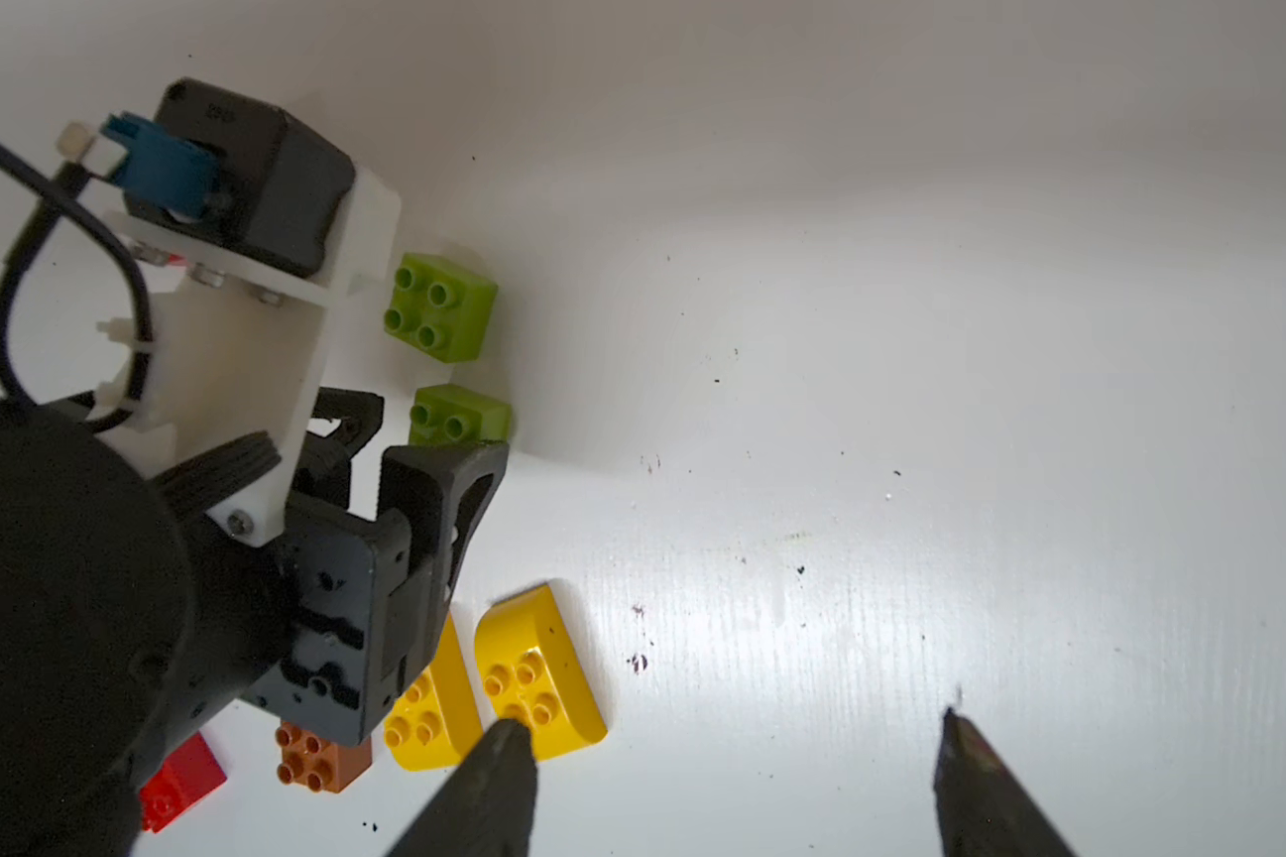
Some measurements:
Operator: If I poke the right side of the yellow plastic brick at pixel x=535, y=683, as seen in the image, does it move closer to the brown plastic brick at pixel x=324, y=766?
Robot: yes
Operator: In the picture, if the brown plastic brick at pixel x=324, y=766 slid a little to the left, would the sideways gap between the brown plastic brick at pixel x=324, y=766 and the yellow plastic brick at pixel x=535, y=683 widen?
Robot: yes
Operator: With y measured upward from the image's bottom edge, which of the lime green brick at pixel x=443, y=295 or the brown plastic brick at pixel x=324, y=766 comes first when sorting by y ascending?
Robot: the brown plastic brick
